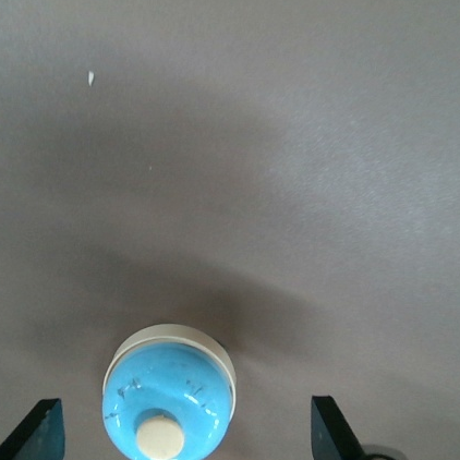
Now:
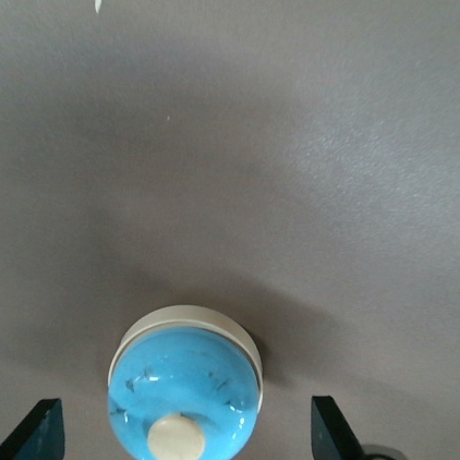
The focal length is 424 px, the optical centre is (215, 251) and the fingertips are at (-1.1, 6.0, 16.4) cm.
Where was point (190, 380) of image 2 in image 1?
[171, 387]
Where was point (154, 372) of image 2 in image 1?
[141, 381]
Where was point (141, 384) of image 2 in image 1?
[130, 391]
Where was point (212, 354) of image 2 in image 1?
[189, 365]
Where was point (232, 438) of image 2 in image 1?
[208, 437]
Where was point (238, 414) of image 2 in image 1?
[212, 417]
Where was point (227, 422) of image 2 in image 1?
[203, 423]
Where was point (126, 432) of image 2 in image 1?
[119, 433]
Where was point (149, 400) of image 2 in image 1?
[138, 405]
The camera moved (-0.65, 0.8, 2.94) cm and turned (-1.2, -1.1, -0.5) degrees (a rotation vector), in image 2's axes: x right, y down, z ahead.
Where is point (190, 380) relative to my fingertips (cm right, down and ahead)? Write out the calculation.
Match in image 1: (171, 387)
Lens distortion: small
Corrected for the turn = (171, 387) rotated by (1.2, 1.1, 0.5) degrees = (178, 377)
Shift in x = 178 − 190 = -12 px
Pixels from centre = 178 − 215 = -37 px
Depth = (focal length × move right − pixels from centre × move ahead) / shift = (424 × (-0.65) − (-37) × 2.94) / (-12) = (-275.6 − (-108.78)) / (-12) = -166.82 / (-12) = 13.9 cm
Right of the camera = (x − centre x) × depth / focal length = (190 − 215) × 13.9 / 424 = -0.8 cm
Down from the camera = (y − centre y) × depth / focal length = (380 − 251) × 13.9 / 424 = 4.2 cm
Offset = (right, down, depth) − fingertips = (-0.8, 4.2, 13.9) − (-1.1, 6.0, 16.4) = (0.3, -1.8, -2.5) cm
Between the fingers? no
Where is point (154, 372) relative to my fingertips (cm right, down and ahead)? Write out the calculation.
Match in image 1: (141, 381)
Lens distortion: small
Corrected for the turn = (141, 381) rotated by (1.2, 1.1, 0.5) degrees = (149, 370)
Shift in x = 149 − 154 = -5 px, too small to triangulate
Depth ≈ 14.8 cm
Right of the camera = (x − centre x) × depth / focal length = (154 − 215) × 14.8 / 424 = -2.1 cm
Down from the camera = (y − centre y) × depth / focal length = (372 − 251) × 14.8 / 424 = 4.2 cm
Offset = (right, down, depth) − fingertips = (-2.1, 4.2, 14.8) − (-1.1, 6.0, 16.4) = (-1.0, -1.8, -1.6) cm
Between the fingers? no
